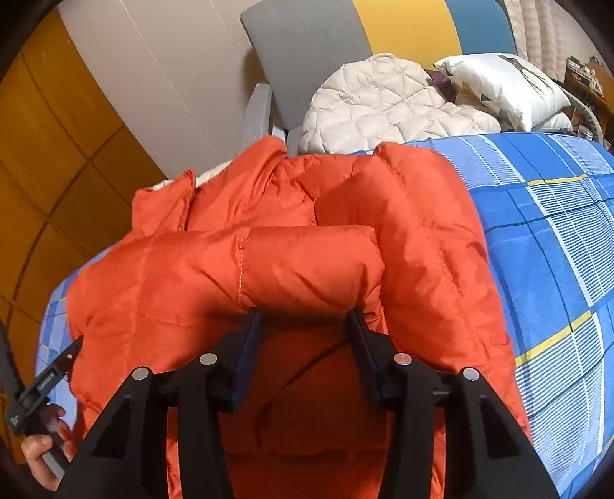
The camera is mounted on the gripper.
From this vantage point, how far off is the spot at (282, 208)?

7.8 inches.

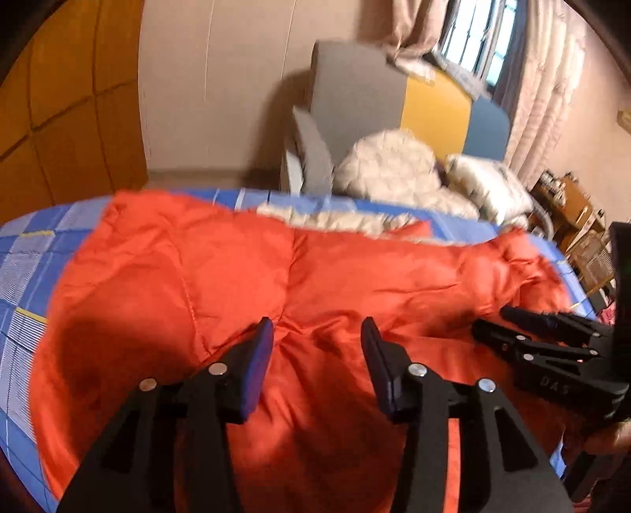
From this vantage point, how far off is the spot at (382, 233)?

10.2 inches.

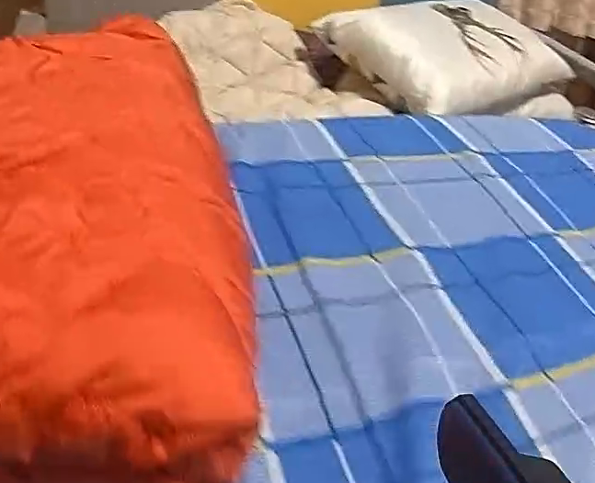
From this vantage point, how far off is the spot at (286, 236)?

19.2 inches.

